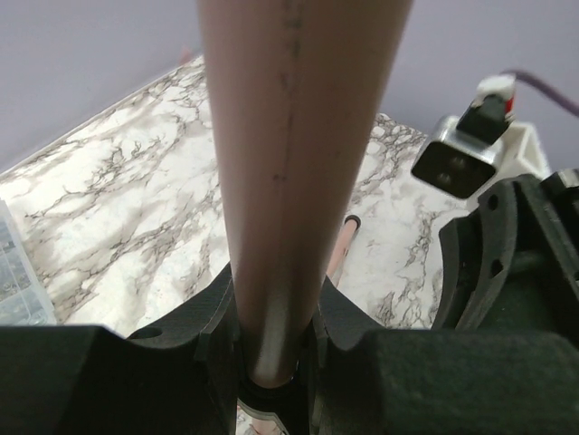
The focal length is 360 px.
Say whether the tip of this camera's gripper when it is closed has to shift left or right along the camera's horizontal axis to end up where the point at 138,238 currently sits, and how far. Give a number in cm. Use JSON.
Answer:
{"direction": "left", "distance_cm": 17.6}

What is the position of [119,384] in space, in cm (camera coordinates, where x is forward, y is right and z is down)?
(4.2, -2.0, 1.9)

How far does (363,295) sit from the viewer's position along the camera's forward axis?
401mm

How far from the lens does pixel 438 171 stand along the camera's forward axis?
0.22 m

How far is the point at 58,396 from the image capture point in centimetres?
3.1

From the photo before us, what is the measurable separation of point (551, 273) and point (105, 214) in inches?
17.69

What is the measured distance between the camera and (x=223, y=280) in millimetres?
112

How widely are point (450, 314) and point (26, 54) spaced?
54.5cm

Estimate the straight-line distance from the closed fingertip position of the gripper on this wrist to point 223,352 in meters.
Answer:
0.07

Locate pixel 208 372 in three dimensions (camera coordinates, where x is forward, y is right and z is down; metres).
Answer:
(0.070, -0.017, 0.030)

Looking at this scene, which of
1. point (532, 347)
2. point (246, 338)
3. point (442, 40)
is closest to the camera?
point (532, 347)

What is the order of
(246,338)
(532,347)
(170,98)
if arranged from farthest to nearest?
1. (170,98)
2. (246,338)
3. (532,347)

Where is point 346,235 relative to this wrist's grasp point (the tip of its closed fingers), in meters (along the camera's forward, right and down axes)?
(0.292, 0.074, -0.002)

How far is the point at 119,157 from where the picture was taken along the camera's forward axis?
0.50 meters

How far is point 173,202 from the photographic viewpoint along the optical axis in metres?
0.46

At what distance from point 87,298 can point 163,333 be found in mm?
362

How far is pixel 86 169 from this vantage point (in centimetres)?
47.9

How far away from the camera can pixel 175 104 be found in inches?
22.65

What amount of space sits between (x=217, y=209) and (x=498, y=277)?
361 mm

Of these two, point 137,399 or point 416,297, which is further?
point 416,297

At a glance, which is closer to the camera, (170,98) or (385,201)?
(385,201)

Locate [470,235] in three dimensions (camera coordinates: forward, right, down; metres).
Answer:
(0.194, 0.098, 0.007)

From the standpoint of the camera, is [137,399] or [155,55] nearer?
[137,399]

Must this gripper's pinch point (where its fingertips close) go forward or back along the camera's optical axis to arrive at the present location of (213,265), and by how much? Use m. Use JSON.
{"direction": "forward", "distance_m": 0.259}

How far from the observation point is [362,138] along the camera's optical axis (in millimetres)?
50

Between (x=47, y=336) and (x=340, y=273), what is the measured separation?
39.3 cm

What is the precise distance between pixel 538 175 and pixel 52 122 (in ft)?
1.91
